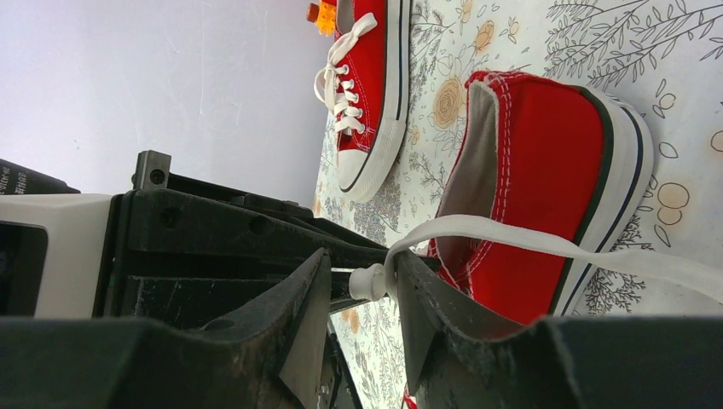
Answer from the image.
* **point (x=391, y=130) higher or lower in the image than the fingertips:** higher
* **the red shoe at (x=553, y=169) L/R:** right
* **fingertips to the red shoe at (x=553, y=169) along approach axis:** 19 millimetres
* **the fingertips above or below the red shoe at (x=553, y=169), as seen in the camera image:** below
